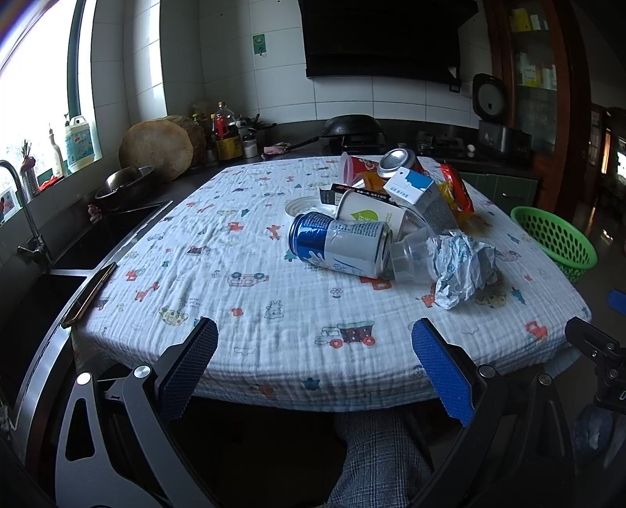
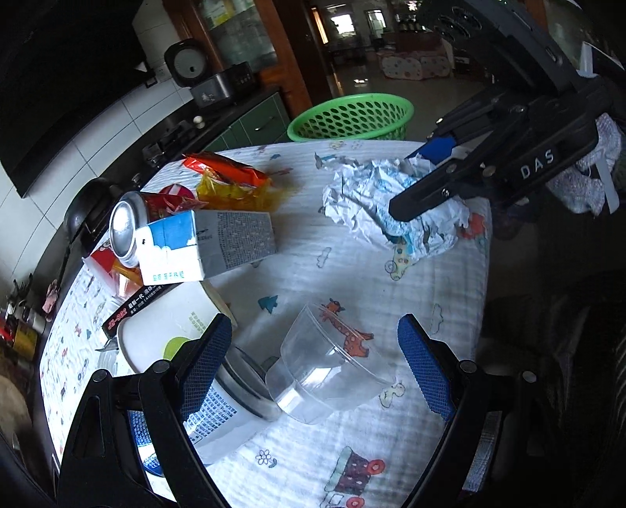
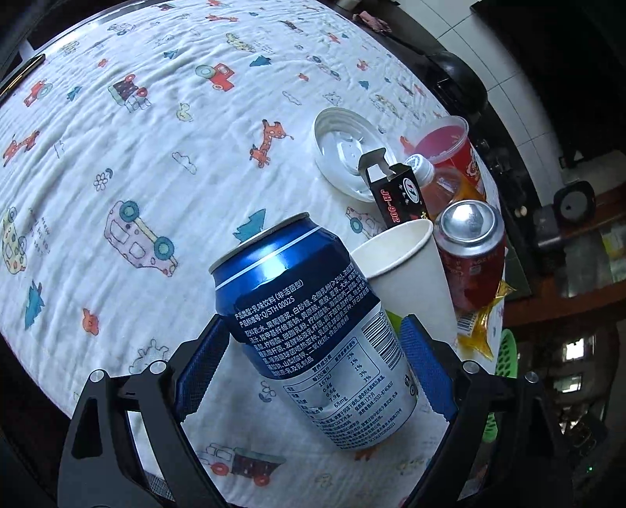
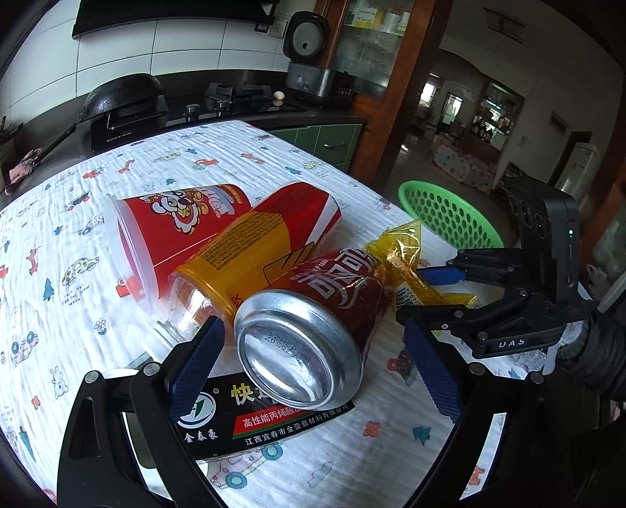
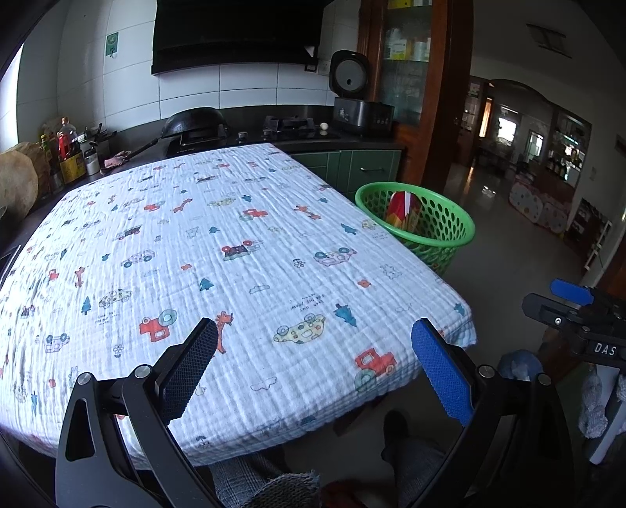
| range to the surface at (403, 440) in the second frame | 0.10 meters. |
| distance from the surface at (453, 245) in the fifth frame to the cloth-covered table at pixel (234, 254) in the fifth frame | 0.35 meters. |
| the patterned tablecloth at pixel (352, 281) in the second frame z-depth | 0.18 meters. |
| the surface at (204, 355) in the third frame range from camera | 0.08 meters. |
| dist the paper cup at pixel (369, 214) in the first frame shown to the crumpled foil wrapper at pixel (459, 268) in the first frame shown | 0.13 meters. |
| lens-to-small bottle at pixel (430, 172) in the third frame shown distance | 0.20 meters. |
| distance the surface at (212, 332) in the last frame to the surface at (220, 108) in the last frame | 1.33 meters. |
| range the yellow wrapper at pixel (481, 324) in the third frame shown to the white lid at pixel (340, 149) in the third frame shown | 0.23 meters. |
